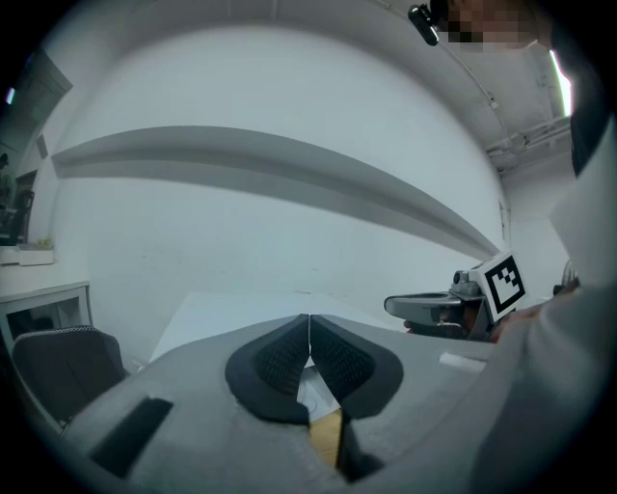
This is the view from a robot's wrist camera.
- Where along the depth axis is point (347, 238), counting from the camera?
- ~60.3cm
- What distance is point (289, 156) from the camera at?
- ~49.4cm
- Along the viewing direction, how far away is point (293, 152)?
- ~46.8cm
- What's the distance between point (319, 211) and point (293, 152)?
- ~24.5cm
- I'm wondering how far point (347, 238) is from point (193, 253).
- ~62.1cm
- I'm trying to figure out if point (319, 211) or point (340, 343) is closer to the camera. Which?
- point (340, 343)
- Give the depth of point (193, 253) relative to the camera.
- ~46.7cm
